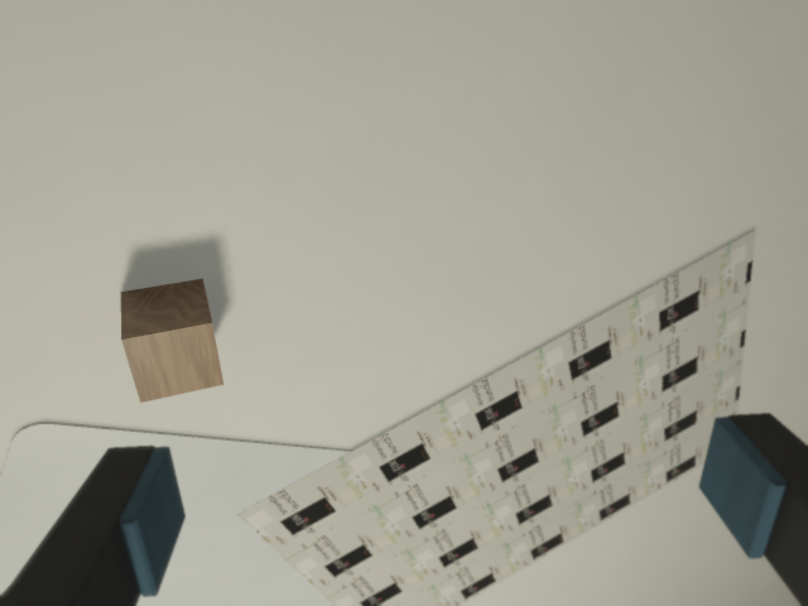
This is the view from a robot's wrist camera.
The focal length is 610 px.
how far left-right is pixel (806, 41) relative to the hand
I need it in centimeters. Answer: Around 17.3 centimeters right.
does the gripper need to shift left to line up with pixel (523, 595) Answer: No
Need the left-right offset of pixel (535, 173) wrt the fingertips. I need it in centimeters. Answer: Estimate: 5.5 centimeters right.
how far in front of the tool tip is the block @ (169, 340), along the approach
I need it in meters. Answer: 0.095 meters forward.
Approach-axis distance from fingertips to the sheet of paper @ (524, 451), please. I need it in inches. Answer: The sheet of paper @ (524, 451) is 7.8 inches ahead.
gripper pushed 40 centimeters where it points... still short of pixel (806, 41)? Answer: No
